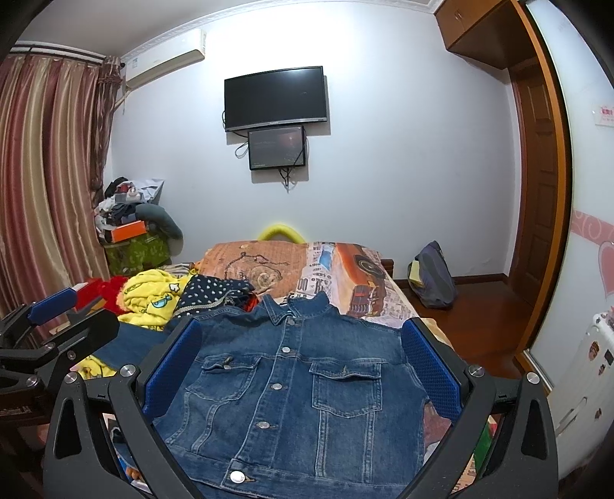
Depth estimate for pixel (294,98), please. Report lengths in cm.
134.4 centimetres.
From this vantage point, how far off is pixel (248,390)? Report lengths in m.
0.344 metres.
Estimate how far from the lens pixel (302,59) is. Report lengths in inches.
50.5 inches.
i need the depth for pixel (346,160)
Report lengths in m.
1.522 metres.
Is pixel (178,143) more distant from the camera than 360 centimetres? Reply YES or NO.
NO.
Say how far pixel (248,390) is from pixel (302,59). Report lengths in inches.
74.0 inches.
